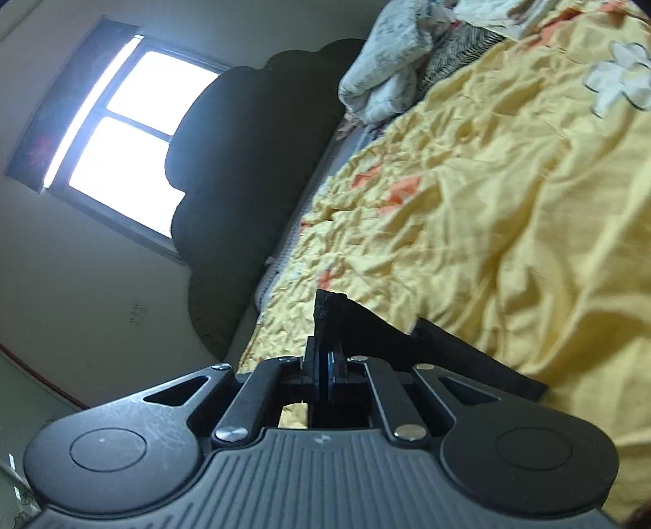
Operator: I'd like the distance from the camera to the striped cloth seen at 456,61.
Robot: 412 millimetres
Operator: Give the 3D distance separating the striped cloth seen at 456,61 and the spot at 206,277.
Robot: 1392 millimetres
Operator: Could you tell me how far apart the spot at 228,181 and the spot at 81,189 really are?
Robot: 930 millimetres
